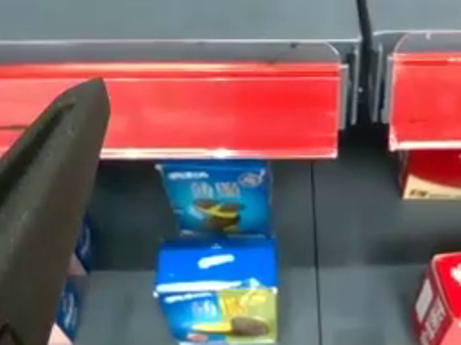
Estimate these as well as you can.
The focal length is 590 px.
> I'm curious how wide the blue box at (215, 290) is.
About 9 cm.
